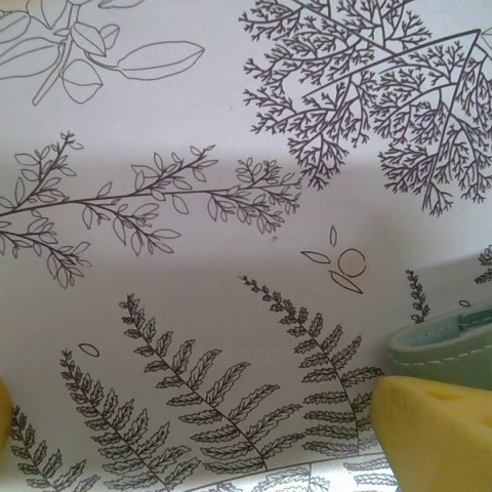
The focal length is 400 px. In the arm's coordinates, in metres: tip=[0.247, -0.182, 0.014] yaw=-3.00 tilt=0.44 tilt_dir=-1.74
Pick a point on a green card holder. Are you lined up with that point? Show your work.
Green card holder: pixel (469, 347)
Spot straight below the gripper: (201, 385)
Error right in the image ≈ 0.058 m
Error up in the image ≈ 0.011 m
Image right, in the arm's axes = (cos(yaw), sin(yaw)) = (cos(-3.00), sin(-3.00)) = (-0.990, -0.141)
Image up, in the arm's axes = (-sin(yaw), cos(yaw)) = (0.141, -0.990)
Move = error right × image right + error up × image up = 0.058 × (-0.990, -0.141) + 0.011 × (0.141, -0.990) = (-0.056, -0.019) m
Target = tip + move = (0.247, -0.182) + (-0.056, -0.019) = (0.191, -0.201) m
Distance to move = √((-0.056)² + (-0.019)²) = 0.059 m
Lined up (within 0.02 m)? 0.059 ≥ 0.02, so no
